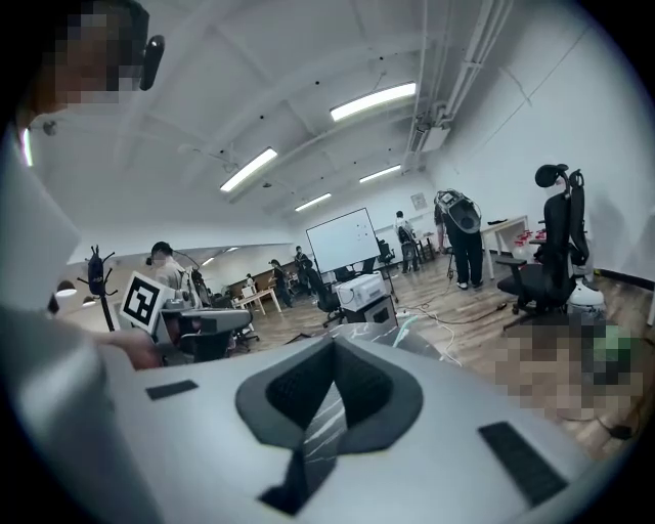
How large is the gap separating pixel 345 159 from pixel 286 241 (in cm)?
339.8

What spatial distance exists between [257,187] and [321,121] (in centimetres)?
241.4

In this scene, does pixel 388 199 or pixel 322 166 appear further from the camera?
pixel 388 199

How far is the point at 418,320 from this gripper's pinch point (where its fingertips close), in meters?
2.06

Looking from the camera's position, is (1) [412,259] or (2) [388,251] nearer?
(1) [412,259]

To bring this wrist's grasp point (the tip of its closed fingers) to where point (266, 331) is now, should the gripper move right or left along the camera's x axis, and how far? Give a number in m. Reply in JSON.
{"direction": "left", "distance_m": 1.436}

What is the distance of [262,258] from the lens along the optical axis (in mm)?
5288

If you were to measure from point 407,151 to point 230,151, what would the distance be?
13.269 feet

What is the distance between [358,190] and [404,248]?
259.9 centimetres

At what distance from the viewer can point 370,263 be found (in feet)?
10.31

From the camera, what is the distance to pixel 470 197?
2843mm

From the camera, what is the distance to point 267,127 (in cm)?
217.7

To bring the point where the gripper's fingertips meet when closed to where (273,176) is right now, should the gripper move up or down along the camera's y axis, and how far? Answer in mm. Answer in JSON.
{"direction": "up", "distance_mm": 2210}

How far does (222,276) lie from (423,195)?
27.461ft

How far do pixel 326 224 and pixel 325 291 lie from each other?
128.2 cm

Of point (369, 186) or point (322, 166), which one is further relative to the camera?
point (369, 186)

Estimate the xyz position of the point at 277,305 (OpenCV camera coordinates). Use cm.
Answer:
(-165.4, 135.8, 443.7)

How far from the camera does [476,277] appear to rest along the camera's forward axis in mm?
1748

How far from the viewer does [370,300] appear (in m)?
1.51

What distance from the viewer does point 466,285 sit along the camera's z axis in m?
1.90

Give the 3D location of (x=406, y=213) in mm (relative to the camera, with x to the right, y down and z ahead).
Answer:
(2549, -1628, 4881)

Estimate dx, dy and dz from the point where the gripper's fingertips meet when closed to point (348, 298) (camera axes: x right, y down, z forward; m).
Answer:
(0.162, 0.310, 1.352)

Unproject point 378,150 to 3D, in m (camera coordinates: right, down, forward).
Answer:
(1.271, -3.062, 3.682)

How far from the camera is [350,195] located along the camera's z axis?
5166 mm

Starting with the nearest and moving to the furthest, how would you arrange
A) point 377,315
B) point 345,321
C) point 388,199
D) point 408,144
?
1. point 377,315
2. point 345,321
3. point 408,144
4. point 388,199

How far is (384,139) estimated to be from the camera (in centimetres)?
324.5

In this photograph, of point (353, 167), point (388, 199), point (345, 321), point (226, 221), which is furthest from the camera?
point (388, 199)
